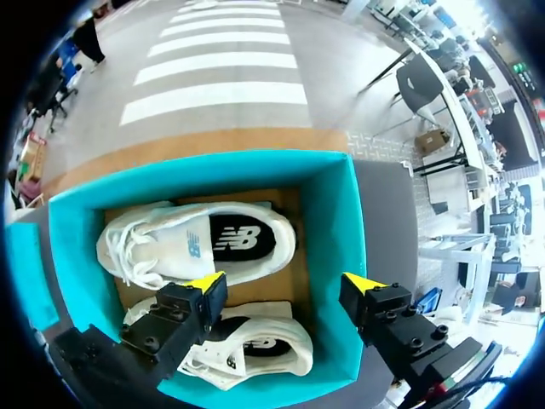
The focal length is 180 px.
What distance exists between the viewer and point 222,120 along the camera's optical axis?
40.35 inches

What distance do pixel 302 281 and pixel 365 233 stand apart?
0.506 ft

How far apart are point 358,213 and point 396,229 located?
0.883 ft

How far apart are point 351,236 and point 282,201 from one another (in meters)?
0.134

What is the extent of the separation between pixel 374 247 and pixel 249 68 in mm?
1513

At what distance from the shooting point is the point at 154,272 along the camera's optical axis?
143mm

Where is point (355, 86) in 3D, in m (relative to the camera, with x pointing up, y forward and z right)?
(1.206, 1.353, 0.693)

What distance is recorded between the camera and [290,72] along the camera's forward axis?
1.190m

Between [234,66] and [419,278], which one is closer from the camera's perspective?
[234,66]

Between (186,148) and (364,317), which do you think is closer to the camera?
(364,317)

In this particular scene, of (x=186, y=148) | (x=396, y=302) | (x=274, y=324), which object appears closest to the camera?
(x=396, y=302)

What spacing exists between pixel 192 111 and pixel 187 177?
1.174 meters

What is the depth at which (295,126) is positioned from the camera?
1.153 meters

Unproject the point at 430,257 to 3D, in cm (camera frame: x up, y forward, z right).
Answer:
(-40.4, 109.9, 122.5)

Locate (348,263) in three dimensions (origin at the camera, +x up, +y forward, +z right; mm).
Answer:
(-56, 172, 66)

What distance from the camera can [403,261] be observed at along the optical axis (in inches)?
13.76

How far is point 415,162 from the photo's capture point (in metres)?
1.477

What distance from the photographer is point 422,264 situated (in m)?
1.414

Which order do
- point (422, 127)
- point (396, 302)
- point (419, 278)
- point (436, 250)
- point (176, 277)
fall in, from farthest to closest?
point (422, 127)
point (419, 278)
point (436, 250)
point (176, 277)
point (396, 302)

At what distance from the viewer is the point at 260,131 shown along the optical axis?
108.5 centimetres

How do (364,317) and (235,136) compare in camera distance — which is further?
(235,136)

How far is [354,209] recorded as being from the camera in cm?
15.7

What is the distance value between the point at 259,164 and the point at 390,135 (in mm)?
1760
